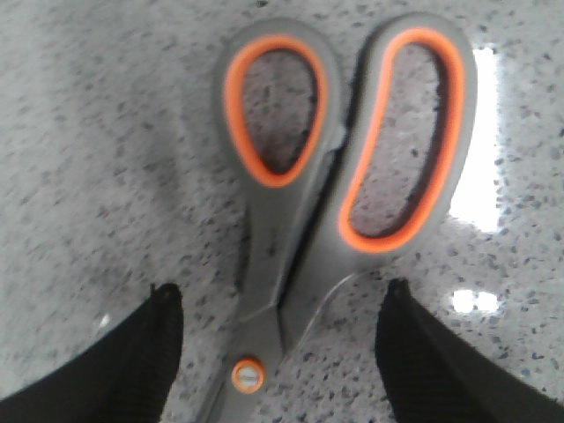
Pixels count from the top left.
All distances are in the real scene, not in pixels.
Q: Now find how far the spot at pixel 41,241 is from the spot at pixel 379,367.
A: around 12.4 cm
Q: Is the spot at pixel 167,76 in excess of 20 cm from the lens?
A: no
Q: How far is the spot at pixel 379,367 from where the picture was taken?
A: around 11.4 cm
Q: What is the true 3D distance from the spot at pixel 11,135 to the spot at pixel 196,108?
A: around 6.9 cm
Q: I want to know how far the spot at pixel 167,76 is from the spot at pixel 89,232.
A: around 6.2 cm
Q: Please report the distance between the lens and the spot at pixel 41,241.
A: around 15.9 cm
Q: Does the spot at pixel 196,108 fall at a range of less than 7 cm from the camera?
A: no
